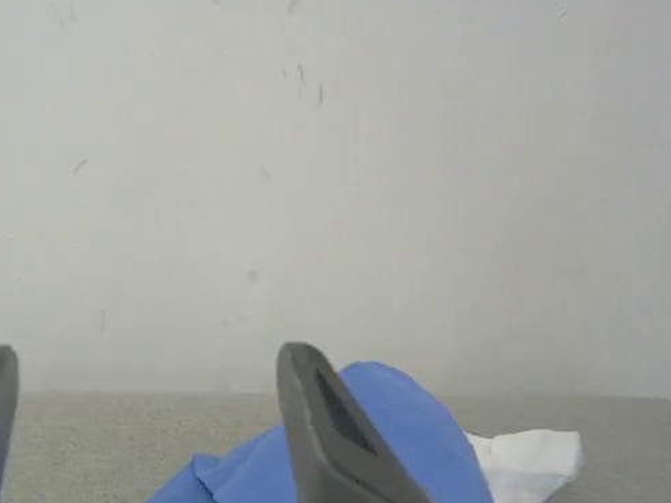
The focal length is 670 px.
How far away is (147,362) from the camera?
56.5cm

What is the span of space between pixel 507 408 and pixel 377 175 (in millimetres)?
208

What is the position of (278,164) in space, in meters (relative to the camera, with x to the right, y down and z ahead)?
(-0.046, -0.069, 0.544)

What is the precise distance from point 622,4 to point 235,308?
0.406m

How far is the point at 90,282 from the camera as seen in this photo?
51.5 centimetres

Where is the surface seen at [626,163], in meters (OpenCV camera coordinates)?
(0.258, -0.079, 0.683)

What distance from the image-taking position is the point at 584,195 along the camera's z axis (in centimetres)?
67.9

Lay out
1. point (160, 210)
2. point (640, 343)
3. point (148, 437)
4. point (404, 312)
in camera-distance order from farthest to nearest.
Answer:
point (640, 343) > point (404, 312) > point (160, 210) > point (148, 437)

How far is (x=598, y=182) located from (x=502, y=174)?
0.341 ft

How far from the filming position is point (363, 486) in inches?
3.07

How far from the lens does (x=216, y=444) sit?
15.10 inches

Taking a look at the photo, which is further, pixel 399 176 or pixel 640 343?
pixel 640 343

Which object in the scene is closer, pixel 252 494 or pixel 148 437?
pixel 252 494

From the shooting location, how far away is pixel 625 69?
63.9cm

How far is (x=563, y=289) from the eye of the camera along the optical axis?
71.7 centimetres

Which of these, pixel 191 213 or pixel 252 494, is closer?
pixel 252 494

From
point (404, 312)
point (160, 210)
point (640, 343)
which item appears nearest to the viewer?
point (160, 210)

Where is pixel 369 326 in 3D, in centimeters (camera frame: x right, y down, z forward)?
(2.9, 7.1, 64.2)

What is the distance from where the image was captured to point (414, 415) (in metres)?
0.318

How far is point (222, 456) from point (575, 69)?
44.8 centimetres

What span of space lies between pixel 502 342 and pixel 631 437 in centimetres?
18.8

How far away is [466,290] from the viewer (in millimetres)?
669

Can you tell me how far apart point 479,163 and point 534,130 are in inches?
2.16
